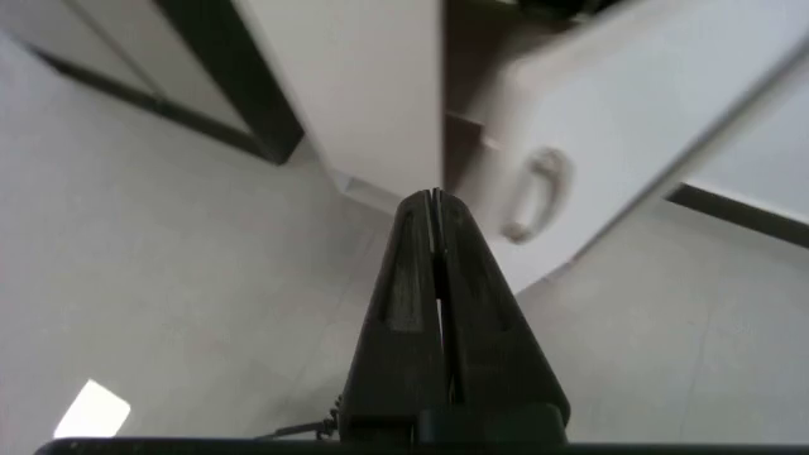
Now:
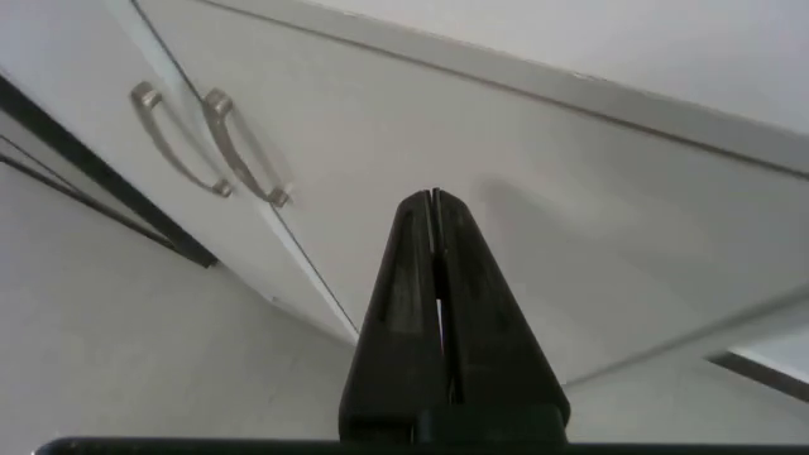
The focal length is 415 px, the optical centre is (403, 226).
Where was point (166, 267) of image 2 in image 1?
[240, 166]
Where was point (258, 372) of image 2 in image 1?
[336, 254]
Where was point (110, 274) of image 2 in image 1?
[188, 174]
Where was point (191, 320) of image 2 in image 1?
[269, 212]
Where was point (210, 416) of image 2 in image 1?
[296, 292]
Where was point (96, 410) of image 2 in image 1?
[194, 288]
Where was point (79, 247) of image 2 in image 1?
[155, 150]
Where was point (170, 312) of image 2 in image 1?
[248, 205]
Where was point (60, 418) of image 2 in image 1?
[163, 295]
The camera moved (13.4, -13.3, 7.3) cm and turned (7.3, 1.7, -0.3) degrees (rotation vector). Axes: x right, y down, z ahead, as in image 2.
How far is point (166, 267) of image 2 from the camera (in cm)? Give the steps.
Same point in image 1: (240, 166)
Lens distortion: small
With the camera's turn undone = (240, 166) rotated by (-7.3, -1.7, 0.3) degrees = (228, 218)
Shift in x = 228 - 166 = 62 px
Pixels from centre = 228 - 403 = -175 px
Depth = (focal length * move right - pixels from centre * move ahead) / shift = (415 * 13.4 - (-175) * 7.3) / 62 = (5561 - (-1277.5)) / 62 = 6838.5 / 62 = 110.3 cm
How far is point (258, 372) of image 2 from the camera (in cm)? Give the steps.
Same point in image 1: (336, 254)
Lens distortion: small
With the camera's turn undone = (336, 254) rotated by (-7.3, -1.7, 0.3) degrees = (322, 308)
Shift in x = 322 - 258 = 64 px
Pixels from centre = 322 - 403 = -81 px
Depth = (focal length * move right - pixels from centre * move ahead) / shift = (415 * 13.4 - (-81) * 7.3) / 64 = (5561 - (-591.3)) / 64 = 6152.3 / 64 = 96.1 cm
